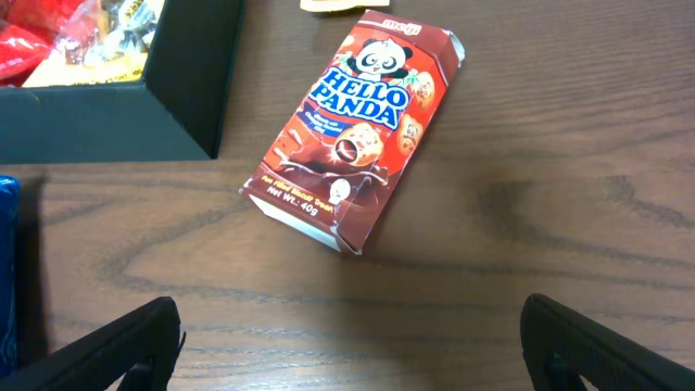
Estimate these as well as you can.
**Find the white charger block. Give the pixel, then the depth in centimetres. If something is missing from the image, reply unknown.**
unknown

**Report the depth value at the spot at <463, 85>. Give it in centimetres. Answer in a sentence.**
It's roughly 24.5 cm from the lens.

